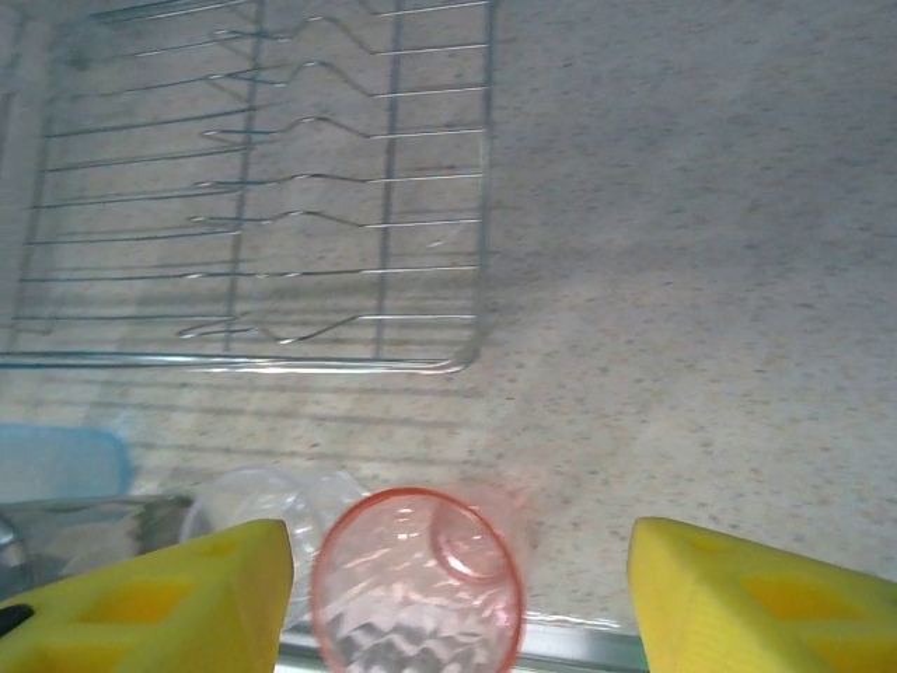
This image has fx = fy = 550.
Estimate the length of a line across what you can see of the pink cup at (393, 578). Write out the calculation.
Physical size ≈ 8.1 cm
Edge pixels: (311, 578), (522, 578)
Apparent size = 522 − 311 = 211 px
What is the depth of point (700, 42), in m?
0.344
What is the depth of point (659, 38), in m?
0.351
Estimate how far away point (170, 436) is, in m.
0.398
